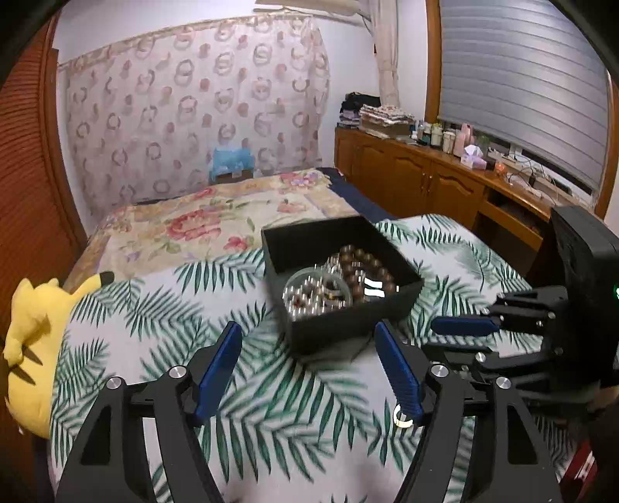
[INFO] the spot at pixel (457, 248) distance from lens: 33.7 cm.
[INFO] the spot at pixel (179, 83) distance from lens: 123.0 cm.
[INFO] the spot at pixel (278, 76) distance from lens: 150.6 cm.
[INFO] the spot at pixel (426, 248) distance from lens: 33.6 cm.
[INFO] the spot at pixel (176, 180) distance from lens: 168.4 cm.
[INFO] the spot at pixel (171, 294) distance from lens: 25.5 cm.
